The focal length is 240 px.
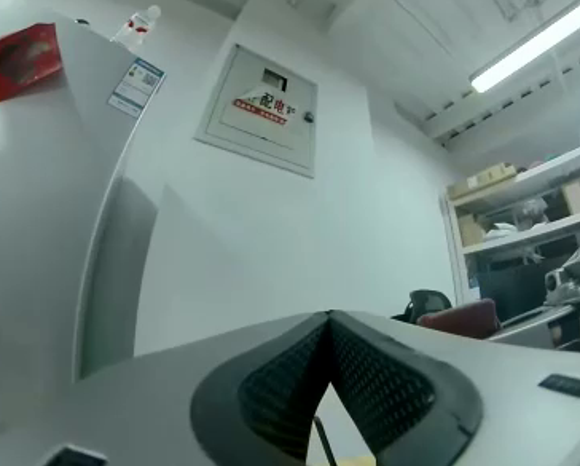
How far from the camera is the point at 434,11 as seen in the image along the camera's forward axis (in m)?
1.054

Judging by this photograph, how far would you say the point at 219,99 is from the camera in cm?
82.6

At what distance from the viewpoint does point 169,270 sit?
0.656m

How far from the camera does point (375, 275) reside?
0.997 meters

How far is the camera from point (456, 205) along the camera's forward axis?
1.720 meters

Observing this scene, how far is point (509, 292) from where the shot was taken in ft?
3.682

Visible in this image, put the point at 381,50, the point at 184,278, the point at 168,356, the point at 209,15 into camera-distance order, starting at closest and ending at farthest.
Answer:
the point at 168,356 → the point at 184,278 → the point at 209,15 → the point at 381,50

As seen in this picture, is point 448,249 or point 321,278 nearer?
point 321,278

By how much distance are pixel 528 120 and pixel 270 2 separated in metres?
2.602

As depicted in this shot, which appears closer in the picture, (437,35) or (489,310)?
(489,310)

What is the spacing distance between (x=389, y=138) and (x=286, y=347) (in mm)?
1972

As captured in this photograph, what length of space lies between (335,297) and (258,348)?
2.750 ft

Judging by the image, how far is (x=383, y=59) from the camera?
1536mm

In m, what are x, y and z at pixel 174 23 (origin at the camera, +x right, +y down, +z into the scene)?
(-0.713, -1.136, 1.013)

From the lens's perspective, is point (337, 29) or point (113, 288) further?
point (337, 29)

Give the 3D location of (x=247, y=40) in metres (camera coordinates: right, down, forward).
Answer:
(-0.241, -0.915, 0.950)

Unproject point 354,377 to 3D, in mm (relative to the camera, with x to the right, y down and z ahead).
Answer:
(24, 60, 91)

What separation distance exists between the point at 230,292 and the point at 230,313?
59 mm

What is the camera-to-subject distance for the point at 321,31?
127.5 cm

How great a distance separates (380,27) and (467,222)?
1.700m

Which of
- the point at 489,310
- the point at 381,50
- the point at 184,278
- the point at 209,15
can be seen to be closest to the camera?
the point at 489,310

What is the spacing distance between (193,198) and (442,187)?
7.066 feet

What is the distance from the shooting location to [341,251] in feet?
3.094
